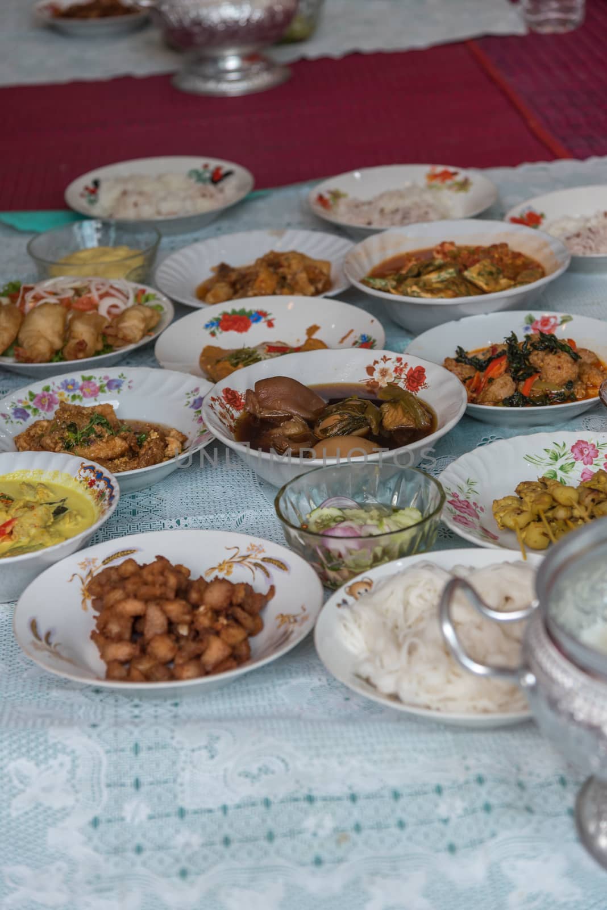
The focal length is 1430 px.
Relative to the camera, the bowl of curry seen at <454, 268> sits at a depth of 139.5 centimetres.
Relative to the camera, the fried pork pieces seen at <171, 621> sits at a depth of 96.0 centimetres.
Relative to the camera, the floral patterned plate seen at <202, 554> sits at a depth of 104.0 centimetres.
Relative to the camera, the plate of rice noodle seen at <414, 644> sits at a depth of 91.2 centimetres.
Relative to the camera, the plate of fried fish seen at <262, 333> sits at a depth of 140.5 centimetres.
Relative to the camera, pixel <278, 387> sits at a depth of 117.6 centimetres.
